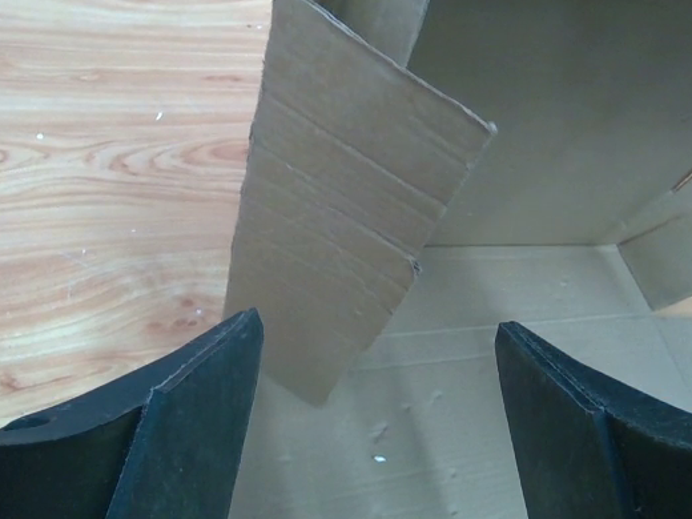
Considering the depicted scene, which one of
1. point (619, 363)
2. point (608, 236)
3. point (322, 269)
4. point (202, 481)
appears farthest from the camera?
point (608, 236)

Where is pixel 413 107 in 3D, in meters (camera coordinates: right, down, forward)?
(0.016, -0.035, 0.119)

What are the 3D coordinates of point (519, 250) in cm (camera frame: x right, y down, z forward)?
(11.8, -0.6, 34.5)

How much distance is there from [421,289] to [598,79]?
0.474ft

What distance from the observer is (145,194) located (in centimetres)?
28.8

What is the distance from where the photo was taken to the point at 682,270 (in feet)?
1.115

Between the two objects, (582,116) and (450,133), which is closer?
(450,133)

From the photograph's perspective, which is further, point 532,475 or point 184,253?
point 184,253

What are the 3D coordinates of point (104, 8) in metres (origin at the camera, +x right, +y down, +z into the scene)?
(-0.163, -0.170, 0.361)

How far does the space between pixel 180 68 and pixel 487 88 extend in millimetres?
222

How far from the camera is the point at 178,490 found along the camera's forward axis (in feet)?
0.311

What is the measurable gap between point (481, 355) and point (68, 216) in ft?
0.754

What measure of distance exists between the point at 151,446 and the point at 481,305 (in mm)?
253

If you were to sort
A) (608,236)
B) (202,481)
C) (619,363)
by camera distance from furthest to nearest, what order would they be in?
(608,236) > (619,363) > (202,481)

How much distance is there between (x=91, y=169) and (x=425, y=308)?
199mm

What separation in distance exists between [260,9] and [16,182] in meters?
0.231

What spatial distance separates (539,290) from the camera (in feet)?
1.083

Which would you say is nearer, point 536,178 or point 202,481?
point 202,481

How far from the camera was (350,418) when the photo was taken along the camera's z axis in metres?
0.249

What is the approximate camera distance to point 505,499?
0.248 m

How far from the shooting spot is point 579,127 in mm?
246

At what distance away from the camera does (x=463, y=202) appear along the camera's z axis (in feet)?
0.943

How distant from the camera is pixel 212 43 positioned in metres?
0.372
